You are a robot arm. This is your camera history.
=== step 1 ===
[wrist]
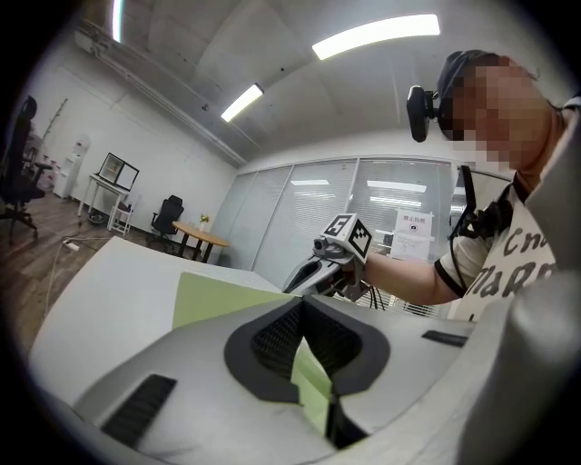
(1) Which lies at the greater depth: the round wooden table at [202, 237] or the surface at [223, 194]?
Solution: surface at [223, 194]
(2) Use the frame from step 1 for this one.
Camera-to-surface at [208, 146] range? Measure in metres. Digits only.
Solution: 2.87
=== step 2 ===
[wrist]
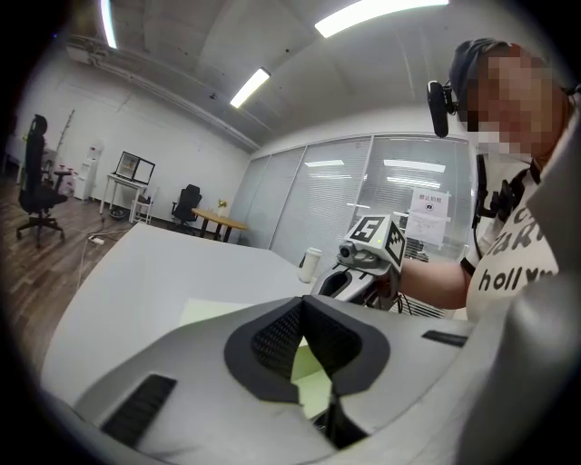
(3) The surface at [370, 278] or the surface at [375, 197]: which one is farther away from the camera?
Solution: surface at [375, 197]
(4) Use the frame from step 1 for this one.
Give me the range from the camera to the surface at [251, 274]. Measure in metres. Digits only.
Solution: 1.00
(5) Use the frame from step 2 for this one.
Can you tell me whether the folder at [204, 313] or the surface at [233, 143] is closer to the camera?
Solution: folder at [204, 313]
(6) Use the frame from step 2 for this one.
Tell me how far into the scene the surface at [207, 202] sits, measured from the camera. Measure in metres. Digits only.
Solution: 3.06
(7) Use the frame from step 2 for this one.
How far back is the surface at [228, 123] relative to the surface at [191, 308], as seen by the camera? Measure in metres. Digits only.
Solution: 2.67
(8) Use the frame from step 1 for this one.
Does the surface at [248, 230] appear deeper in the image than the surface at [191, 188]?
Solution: No
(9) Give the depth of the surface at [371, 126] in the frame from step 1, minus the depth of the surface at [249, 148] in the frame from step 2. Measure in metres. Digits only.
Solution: -1.86
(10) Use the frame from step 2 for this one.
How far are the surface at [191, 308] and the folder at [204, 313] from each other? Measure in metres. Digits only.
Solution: 0.03
